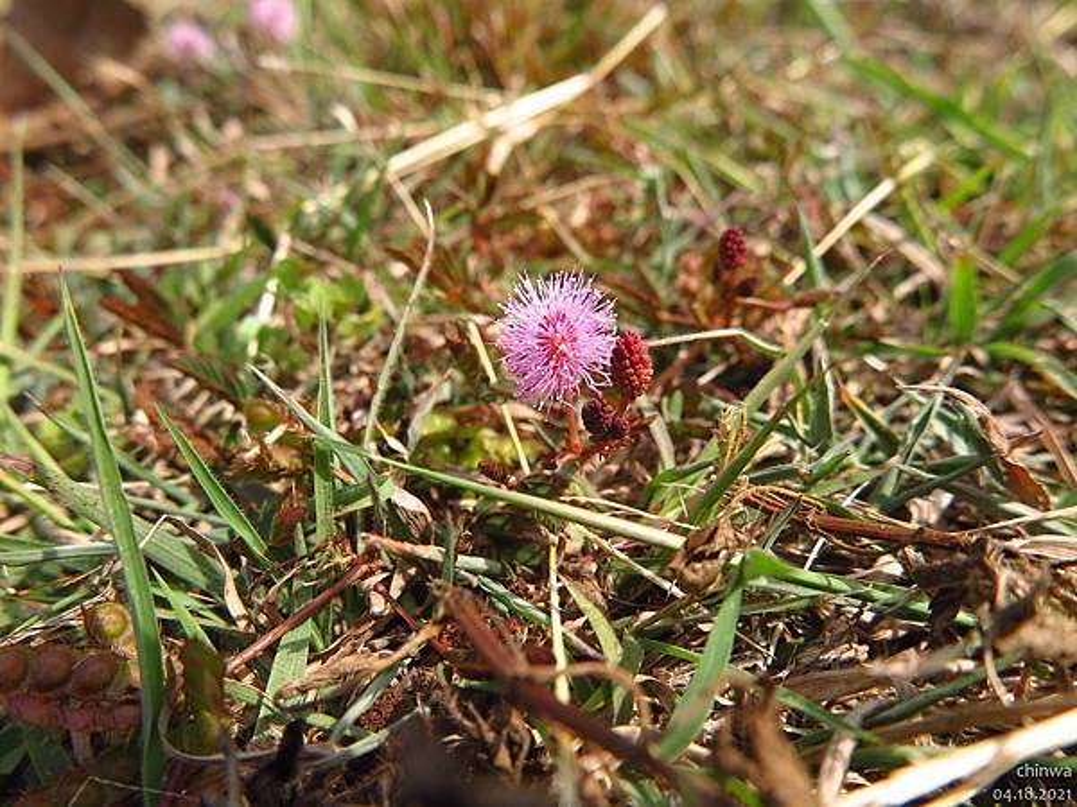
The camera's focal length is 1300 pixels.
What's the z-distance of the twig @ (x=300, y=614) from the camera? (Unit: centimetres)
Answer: Approximately 16.4 cm.
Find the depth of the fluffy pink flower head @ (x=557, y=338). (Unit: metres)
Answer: About 0.163 m from the camera.
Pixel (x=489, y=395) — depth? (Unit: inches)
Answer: The depth is 7.4 in.
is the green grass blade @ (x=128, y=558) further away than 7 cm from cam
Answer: yes
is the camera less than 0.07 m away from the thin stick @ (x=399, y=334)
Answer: no
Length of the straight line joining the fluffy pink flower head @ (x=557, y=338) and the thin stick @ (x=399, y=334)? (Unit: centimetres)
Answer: Roughly 2.7 cm in a straight line.
